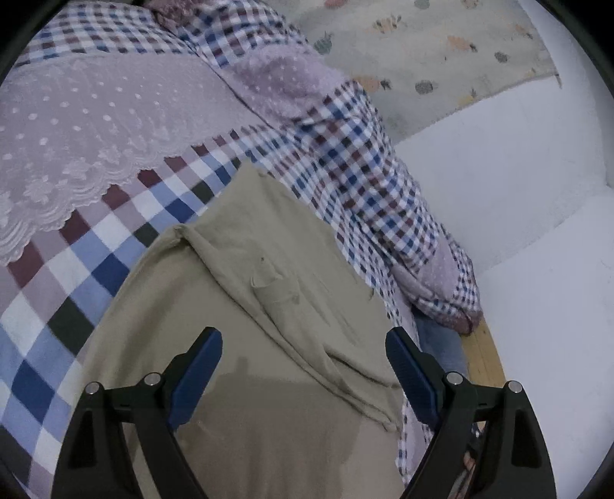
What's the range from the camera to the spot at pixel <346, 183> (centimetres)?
That's 62.4 centimetres.
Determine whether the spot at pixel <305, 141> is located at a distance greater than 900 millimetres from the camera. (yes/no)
no
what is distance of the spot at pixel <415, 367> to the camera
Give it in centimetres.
8.0 centimetres or so.
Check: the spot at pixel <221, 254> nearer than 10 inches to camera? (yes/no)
yes
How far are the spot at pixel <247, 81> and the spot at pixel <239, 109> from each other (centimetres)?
Just about 12.6 centimetres.
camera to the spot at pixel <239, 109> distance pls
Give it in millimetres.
Approximately 389 millimetres.
